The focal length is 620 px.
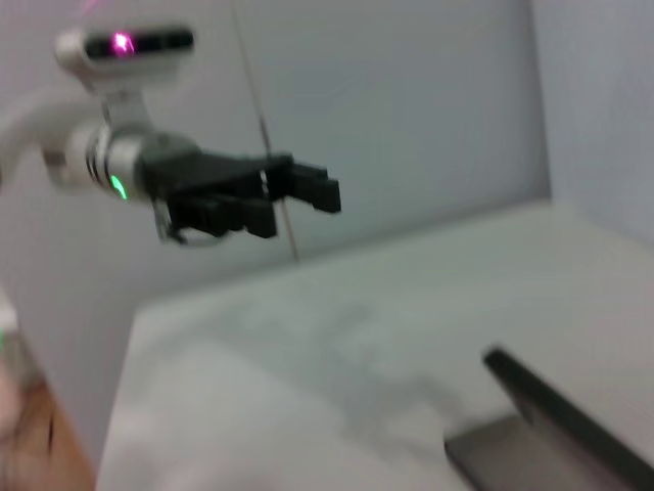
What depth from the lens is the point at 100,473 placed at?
0.526 m

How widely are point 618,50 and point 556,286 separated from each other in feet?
0.816

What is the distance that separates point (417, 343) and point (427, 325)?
33mm

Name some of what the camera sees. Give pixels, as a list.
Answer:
- case [552, 435]

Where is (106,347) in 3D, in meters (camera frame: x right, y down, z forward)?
(-0.311, 0.137, 0.853)

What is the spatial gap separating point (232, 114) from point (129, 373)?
1.065 feet

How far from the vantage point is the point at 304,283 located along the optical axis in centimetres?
79.1

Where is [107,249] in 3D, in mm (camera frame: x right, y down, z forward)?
(-289, 2, 797)

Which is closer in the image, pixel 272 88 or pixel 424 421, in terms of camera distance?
pixel 424 421

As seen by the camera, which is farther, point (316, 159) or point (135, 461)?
point (316, 159)

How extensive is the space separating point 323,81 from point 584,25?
29.6 centimetres

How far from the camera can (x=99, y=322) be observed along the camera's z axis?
0.837 meters

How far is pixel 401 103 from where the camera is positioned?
0.780m

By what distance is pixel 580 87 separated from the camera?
0.709 m

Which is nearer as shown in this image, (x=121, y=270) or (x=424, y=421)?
(x=424, y=421)

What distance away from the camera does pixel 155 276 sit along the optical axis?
821 mm

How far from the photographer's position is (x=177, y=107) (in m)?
0.742

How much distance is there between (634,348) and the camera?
21.27 inches
